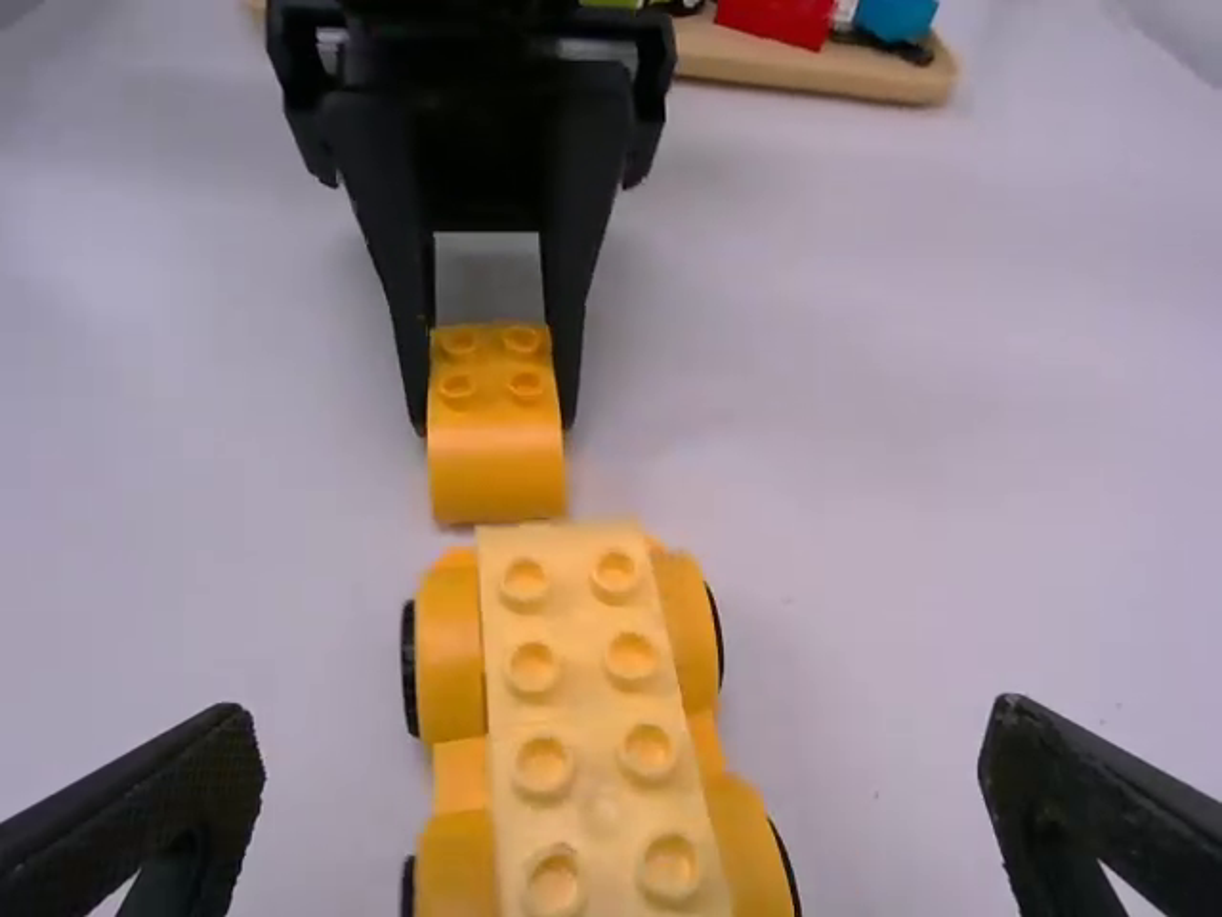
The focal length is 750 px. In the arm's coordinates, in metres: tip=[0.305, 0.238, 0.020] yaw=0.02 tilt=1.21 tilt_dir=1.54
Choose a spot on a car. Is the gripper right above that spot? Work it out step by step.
Car: at (594, 767)
Spot straight below the gripper: (602, 797)
Offset right in the picture ≈ -0.002 m
Offset up in the picture ≈ 0.004 m
Picture right, in the arm's axes = (cos(yaw), sin(yaw)) = (cos(0.02), sin(0.02)) = (1.000, 0.020)
Picture up, in the arm's axes = (-sin(yaw), cos(yaw)) = (-0.020, 1.000)
Move = offset right × picture right + offset up × picture up = -0.002 × (1.000, 0.020) + 0.004 × (-0.020, 1.000) = (-0.002, 0.004) m
New position = tip + move = (0.305, 0.238) + (-0.002, 0.004) = (0.303, 0.242) m
Distance to move = √((-0.002)² + 0.004²) = 0.004 m
Lined up (within 0.02 m)? 0.004 < 0.02, so yes
